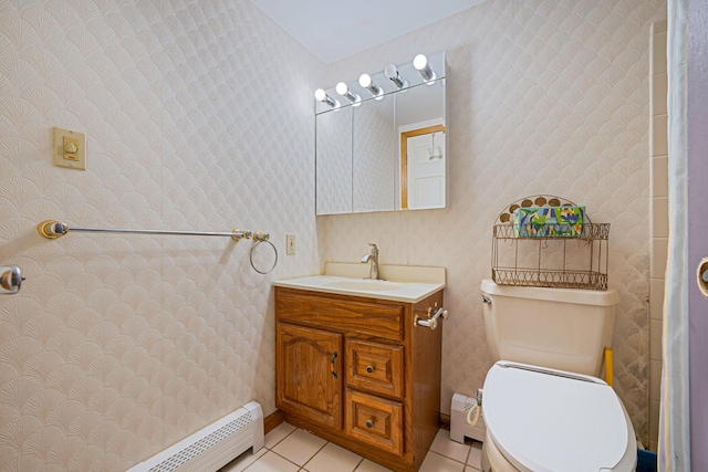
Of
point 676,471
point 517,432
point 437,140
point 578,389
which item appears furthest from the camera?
point 437,140

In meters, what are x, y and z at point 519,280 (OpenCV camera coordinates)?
(0.78, 0.21, 1.44)

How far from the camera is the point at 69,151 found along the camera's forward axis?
0.94 m

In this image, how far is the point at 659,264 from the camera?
3.83 feet

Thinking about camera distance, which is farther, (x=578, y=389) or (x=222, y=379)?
(x=222, y=379)

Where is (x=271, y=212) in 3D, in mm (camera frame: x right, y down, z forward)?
(-445, -125, 1646)

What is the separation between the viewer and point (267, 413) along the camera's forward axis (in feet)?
5.25

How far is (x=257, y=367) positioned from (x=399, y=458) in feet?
2.57

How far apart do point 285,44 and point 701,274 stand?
193cm

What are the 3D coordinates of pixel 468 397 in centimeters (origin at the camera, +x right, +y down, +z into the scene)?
(58, 82, 155)

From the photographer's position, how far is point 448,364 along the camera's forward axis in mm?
1612

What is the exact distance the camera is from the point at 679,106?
1.53 feet

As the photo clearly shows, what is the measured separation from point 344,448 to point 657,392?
1.33 meters

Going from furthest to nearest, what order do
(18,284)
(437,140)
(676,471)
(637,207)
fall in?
1. (437,140)
2. (637,207)
3. (18,284)
4. (676,471)

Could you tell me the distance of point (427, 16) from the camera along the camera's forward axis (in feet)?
5.28

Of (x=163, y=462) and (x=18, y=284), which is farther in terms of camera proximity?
(x=163, y=462)

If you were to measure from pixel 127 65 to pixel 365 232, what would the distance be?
1.32 m

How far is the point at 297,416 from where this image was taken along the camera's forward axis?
1.60 meters

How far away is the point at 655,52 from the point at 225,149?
1780mm

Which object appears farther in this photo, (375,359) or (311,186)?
(311,186)

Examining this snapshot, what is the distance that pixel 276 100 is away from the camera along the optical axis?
1.66m

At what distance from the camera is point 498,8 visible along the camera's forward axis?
4.89 ft

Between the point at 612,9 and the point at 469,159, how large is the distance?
2.59 ft
